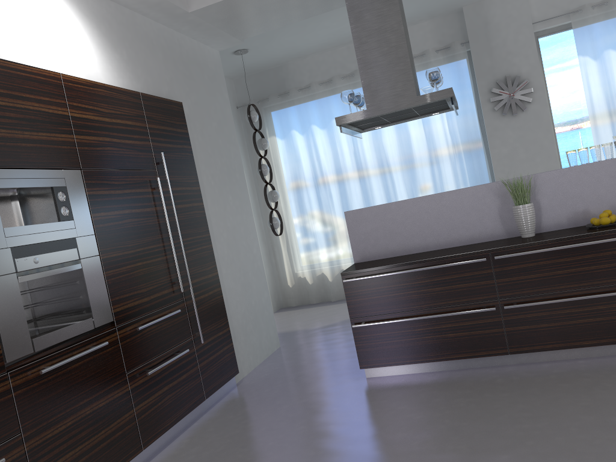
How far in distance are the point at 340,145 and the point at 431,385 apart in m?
4.43

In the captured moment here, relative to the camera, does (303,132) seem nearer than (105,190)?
No

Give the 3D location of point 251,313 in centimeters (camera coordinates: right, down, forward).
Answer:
(-55, 81, 524)

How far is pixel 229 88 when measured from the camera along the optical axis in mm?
7786

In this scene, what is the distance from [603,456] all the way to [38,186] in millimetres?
3155

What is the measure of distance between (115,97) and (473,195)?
276 cm

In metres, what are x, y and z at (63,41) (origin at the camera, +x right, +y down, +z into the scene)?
(-1.57, -1.21, 3.42)

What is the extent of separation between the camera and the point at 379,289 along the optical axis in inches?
158

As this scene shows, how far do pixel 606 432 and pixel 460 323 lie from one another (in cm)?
131

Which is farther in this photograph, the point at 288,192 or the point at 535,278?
the point at 288,192

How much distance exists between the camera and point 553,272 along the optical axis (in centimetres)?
362

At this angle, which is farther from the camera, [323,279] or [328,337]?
[323,279]

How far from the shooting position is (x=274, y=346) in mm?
5582

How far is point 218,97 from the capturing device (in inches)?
212

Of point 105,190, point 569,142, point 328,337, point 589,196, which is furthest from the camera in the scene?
point 569,142

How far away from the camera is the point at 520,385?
135 inches

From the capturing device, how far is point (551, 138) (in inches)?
259

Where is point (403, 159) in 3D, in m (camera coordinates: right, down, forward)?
(1.29, -0.96, 7.19)

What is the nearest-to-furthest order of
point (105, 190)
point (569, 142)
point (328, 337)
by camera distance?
1. point (105, 190)
2. point (328, 337)
3. point (569, 142)

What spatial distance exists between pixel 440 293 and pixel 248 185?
448cm

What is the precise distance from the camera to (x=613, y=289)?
3.52m

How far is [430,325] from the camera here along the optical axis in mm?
3916

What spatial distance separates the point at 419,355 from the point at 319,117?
4.40 meters
